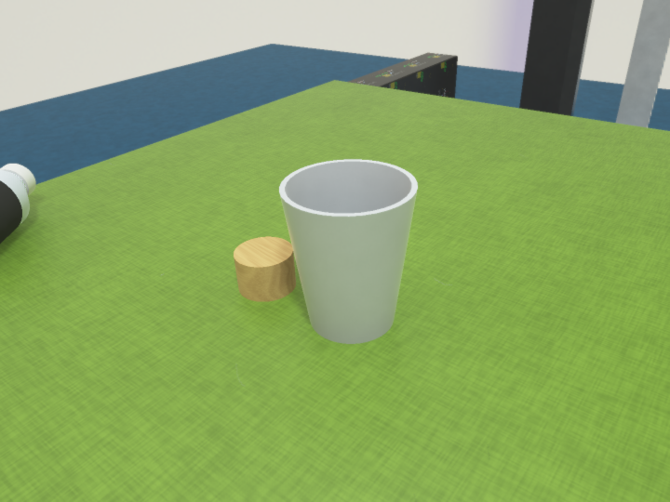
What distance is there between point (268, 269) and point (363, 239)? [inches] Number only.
3.6
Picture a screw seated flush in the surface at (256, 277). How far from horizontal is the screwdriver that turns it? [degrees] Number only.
0
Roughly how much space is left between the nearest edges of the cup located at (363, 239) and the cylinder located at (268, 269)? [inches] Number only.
0.7
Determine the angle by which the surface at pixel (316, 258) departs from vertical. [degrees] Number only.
7
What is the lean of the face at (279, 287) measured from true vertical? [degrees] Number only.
0
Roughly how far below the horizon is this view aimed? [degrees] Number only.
31
